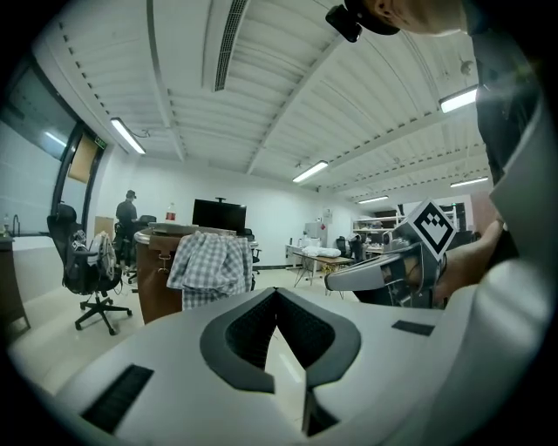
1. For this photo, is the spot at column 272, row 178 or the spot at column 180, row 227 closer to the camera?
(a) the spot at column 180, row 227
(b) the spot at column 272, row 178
(a)
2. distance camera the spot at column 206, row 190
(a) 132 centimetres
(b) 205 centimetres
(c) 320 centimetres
(c)
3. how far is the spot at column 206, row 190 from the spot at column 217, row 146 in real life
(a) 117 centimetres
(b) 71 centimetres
(a)
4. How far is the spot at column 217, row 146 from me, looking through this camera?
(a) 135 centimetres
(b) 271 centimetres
(b)
